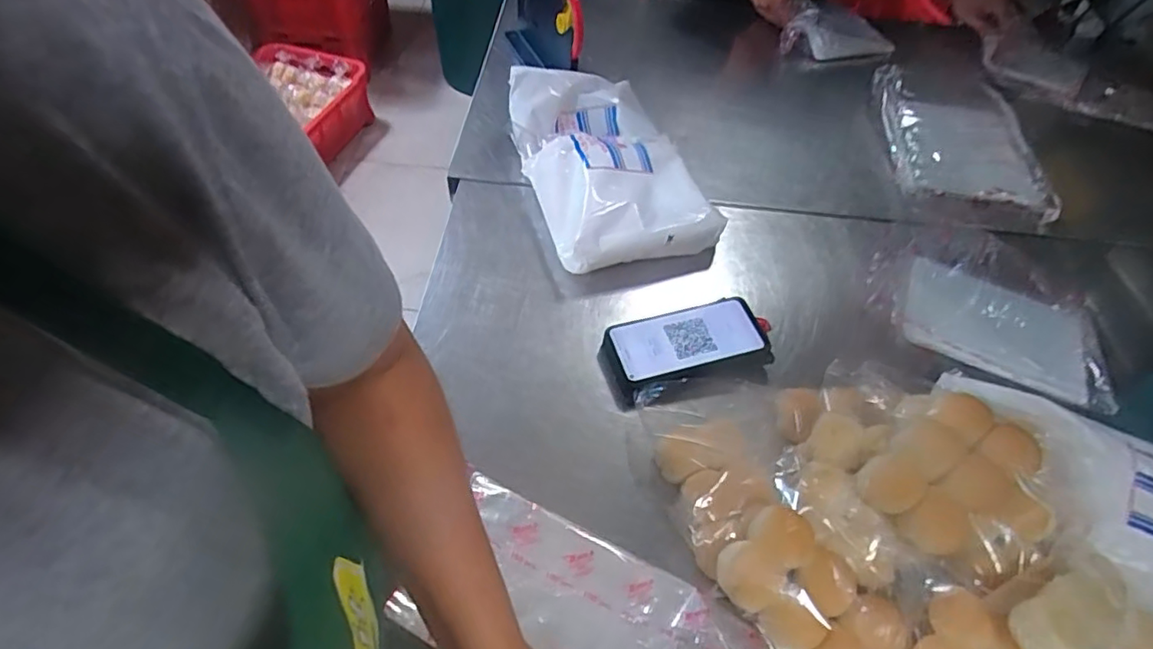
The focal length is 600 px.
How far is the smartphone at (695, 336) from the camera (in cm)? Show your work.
Edges: (616, 358), (755, 318)
Actual span across the line of sight ≈ 14.8 cm
Span in pixels = √((755 − 616)² + (358 − 318)²) = 145 px
Distance = focal length × actual span ÷ span in pixels = 600 × 14.8 ÷ 145 = 61.2 cm
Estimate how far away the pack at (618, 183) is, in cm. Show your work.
Edges: (513, 66), (714, 245)
Actual span across the line of sight ≈ 34.5 cm
Span in pixels = √((714 − 513)² + (245 − 66)²) = 269 px
Distance = focal length × actual span ÷ span in pixels = 600 × 34.5 ÷ 269 = 77.0 cm
